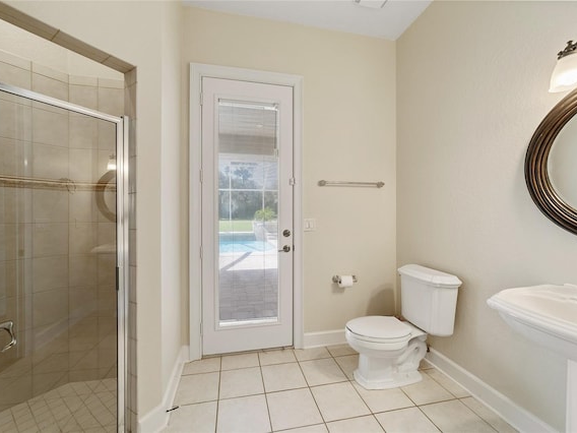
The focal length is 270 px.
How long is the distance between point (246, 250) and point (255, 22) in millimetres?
1844

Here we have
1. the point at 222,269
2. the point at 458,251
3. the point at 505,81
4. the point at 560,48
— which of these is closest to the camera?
the point at 560,48

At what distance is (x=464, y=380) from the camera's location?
1.79 meters

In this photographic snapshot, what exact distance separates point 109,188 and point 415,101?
227cm

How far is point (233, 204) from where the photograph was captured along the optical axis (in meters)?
2.19

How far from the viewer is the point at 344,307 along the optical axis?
239 cm

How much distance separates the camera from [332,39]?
7.72 ft

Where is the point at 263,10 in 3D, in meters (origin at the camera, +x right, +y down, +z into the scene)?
(-0.20, -1.61, 2.13)

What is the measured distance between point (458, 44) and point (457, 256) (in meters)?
1.43

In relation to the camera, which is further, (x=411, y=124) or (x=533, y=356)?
(x=411, y=124)

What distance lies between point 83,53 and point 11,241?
3.01ft

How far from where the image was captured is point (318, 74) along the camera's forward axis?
233cm

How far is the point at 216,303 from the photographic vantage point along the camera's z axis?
2.17 metres

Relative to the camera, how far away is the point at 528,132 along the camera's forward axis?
142 centimetres

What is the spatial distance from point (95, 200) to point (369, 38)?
2.50 meters

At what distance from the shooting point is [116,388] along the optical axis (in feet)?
4.50

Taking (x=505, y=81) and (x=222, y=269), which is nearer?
(x=505, y=81)

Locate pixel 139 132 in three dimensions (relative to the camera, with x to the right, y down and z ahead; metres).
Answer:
(-0.75, -0.42, 1.37)

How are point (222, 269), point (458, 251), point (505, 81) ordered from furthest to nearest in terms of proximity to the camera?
point (222, 269), point (458, 251), point (505, 81)

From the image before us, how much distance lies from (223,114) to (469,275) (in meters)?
2.11

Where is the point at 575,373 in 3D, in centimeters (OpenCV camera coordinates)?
(106, 58, 101)

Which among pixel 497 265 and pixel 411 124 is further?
pixel 411 124

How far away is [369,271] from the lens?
8.01 ft
